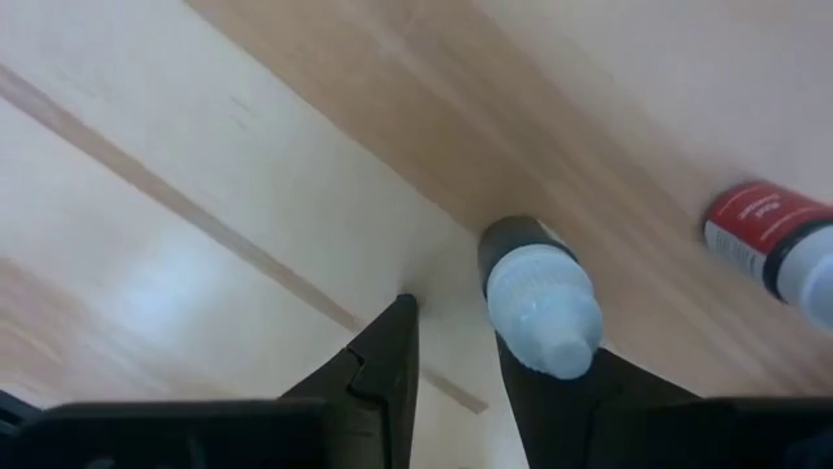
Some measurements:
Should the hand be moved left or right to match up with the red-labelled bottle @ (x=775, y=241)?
Right for the red-labelled bottle @ (x=775, y=241).
